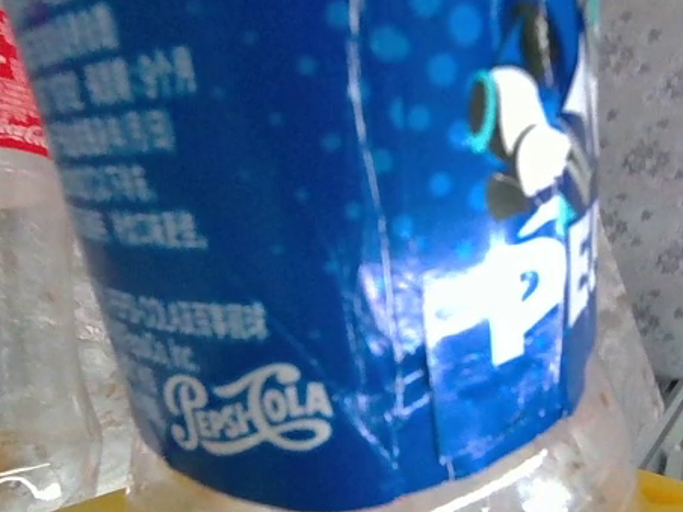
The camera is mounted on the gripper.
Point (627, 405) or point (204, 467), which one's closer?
point (204, 467)
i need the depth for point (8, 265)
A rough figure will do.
235 millimeters
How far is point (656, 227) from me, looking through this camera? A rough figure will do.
622 millimeters
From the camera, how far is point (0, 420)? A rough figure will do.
220 millimeters
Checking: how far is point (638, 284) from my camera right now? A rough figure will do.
650 millimeters
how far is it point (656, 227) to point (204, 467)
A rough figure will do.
669 millimeters
